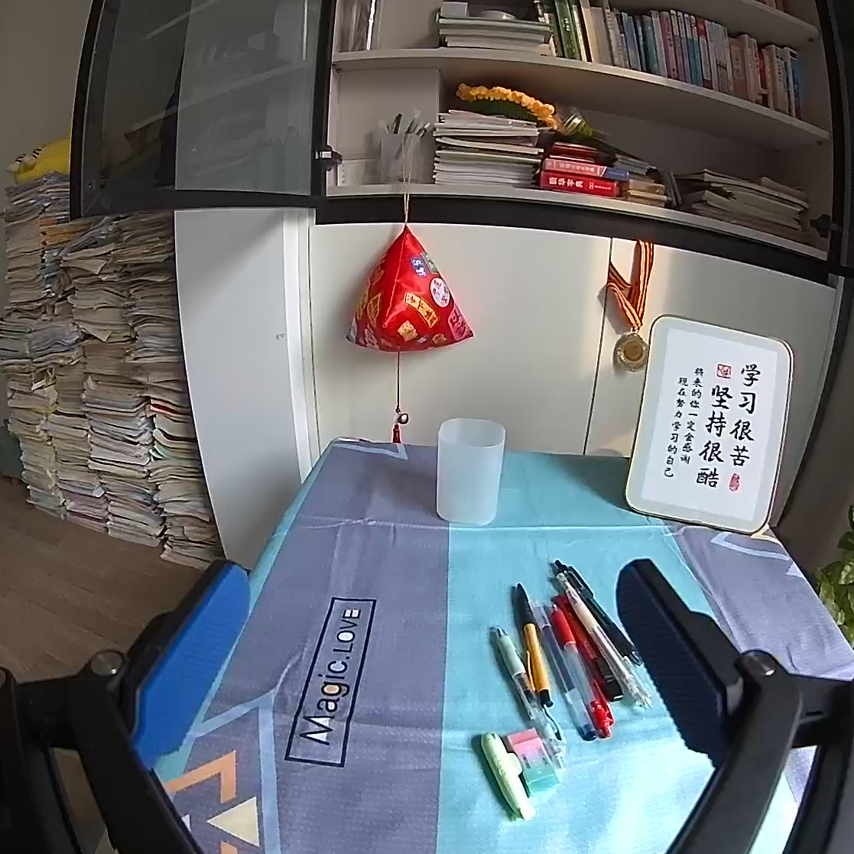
- the translucent cup located at x=472, y=495 longest dimension (inches): 4.5
- gripper opening for the translucent cup located at x=472, y=495 (inches): 2.5
- nearer item, the translucent cup located at x=472, y=495 vs the green highlighter: green highlighter
- depth of the cloth located at x=328, y=777 (inches): 9.1
